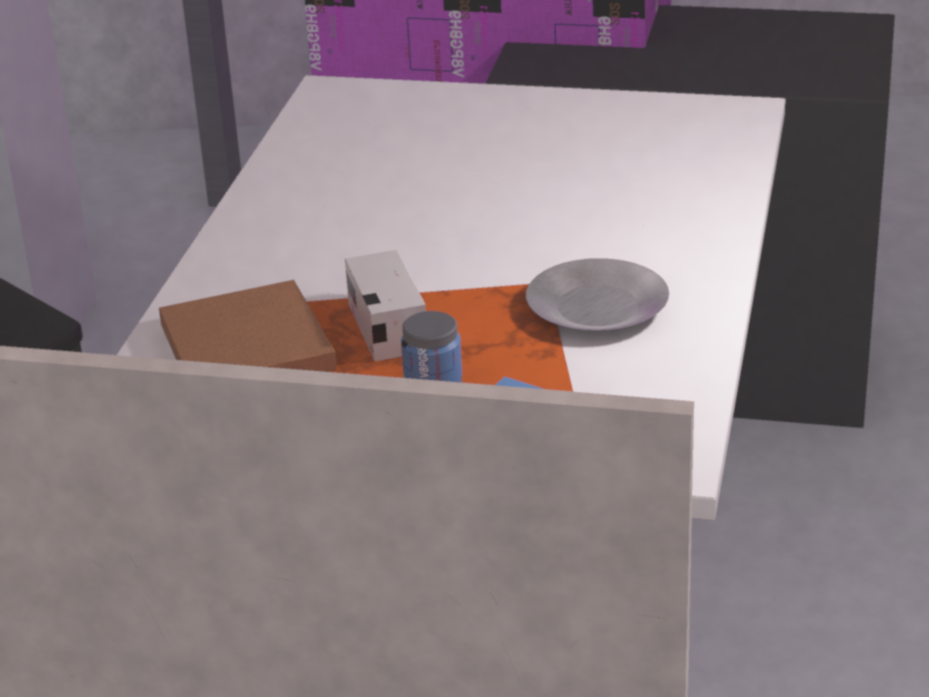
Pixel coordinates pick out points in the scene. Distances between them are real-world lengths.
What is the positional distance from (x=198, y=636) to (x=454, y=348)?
1.692ft

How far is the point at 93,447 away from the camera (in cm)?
168.6

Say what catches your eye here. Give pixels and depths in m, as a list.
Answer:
- box (381, 300): 2.274 m

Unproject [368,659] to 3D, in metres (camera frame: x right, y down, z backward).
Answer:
(-0.086, 0.279, -1.749)

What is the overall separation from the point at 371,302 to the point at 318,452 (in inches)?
25.58

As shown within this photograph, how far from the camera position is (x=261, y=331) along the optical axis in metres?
2.304

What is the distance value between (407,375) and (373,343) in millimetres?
112

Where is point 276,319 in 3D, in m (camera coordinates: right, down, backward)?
(-0.225, -0.035, -2.327)

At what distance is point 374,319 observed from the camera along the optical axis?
225.5 cm

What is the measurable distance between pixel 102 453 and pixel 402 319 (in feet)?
2.096

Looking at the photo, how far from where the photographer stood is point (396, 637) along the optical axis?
5.671ft

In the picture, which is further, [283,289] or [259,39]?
[259,39]

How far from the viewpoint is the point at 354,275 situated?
2.328m

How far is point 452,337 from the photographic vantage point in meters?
2.151

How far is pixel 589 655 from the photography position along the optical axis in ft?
5.553

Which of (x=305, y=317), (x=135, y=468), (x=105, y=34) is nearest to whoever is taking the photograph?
(x=135, y=468)

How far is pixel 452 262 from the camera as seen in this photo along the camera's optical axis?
2.480 metres

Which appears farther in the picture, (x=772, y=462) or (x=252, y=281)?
(x=772, y=462)
